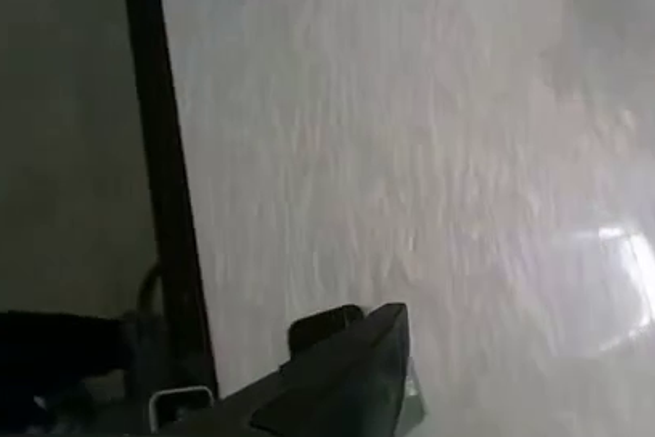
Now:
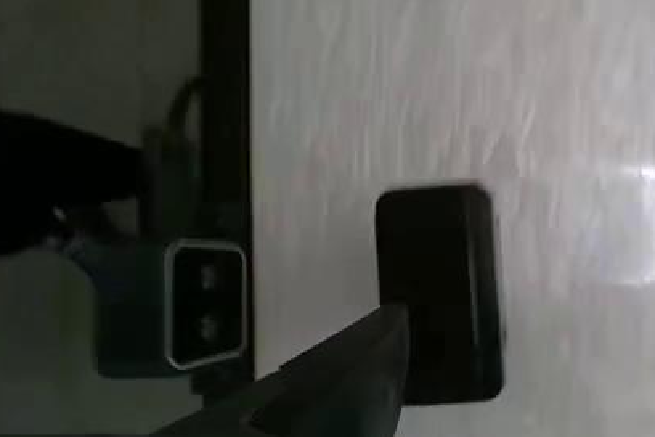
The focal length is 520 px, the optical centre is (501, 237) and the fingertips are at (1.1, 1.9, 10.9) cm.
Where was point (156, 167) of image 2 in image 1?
[134, 343]
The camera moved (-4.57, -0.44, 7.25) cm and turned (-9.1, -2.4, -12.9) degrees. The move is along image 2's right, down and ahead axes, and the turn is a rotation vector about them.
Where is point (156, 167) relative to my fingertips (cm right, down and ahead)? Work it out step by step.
In image 1: (134, 343)
Lens distortion: small, but the parallax is too slight for a reliable depth
Depth by eye ≈ 19.0 cm
Right of the camera ≈ -12.8 cm
Down from the camera ≈ -2.6 cm
From the fingertips = (right, down, depth) − fingertips = (-12.8, -2.6, 19.0) − (1.1, 1.9, 10.9) = (-13.9, -4.5, 8.1) cm
If I closed now, would that point be between the fingertips? no
